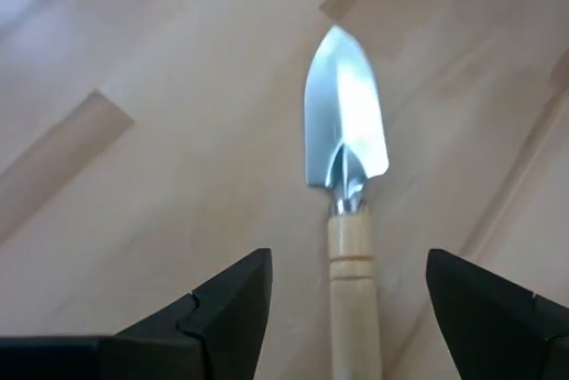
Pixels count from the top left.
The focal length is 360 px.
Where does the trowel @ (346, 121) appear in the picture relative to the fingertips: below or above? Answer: Above
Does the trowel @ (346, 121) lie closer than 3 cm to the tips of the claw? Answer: No
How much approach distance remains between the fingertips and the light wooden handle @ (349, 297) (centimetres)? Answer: 1.3 cm
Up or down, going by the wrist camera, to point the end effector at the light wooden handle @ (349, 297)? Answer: Down
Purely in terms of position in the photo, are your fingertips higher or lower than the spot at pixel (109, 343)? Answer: Higher
